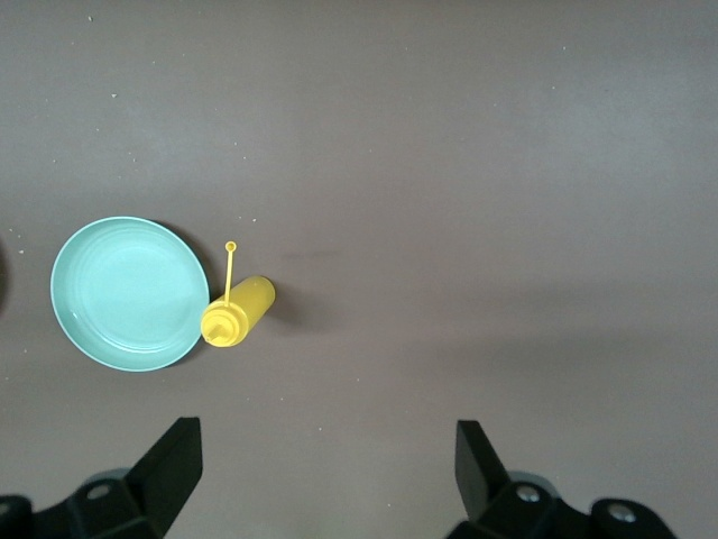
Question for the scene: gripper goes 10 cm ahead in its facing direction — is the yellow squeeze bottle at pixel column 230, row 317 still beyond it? Yep
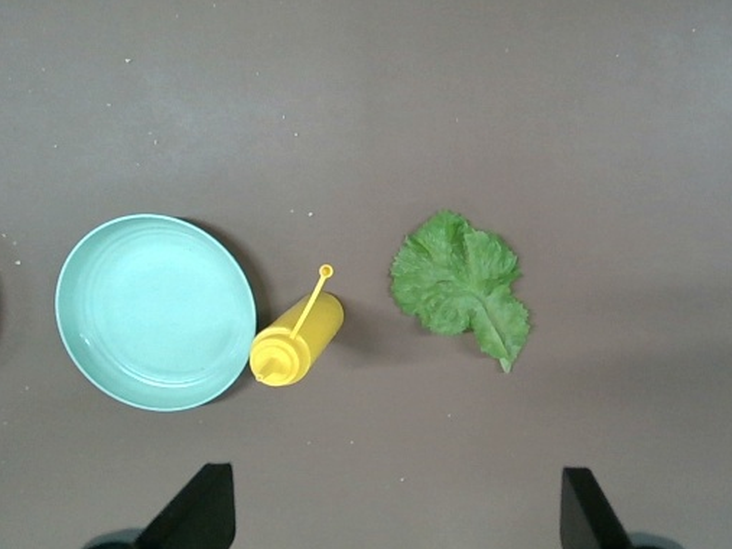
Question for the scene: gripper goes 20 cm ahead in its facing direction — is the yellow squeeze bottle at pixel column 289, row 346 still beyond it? Yep
